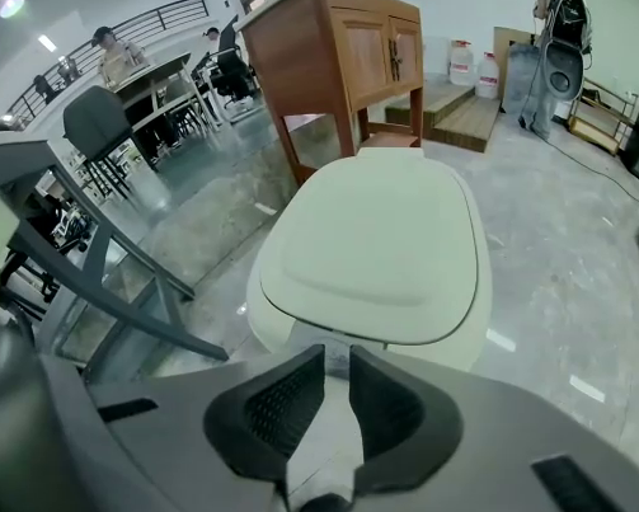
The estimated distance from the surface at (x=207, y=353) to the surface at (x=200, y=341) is 4.4 cm.
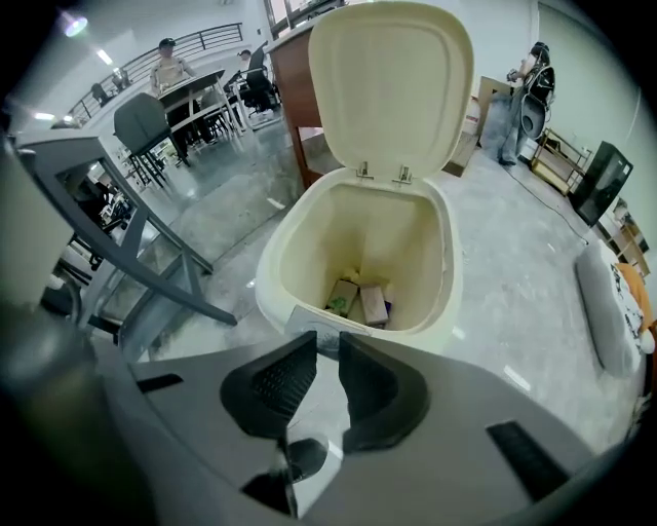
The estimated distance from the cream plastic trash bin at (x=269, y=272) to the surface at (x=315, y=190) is 14.7 cm.
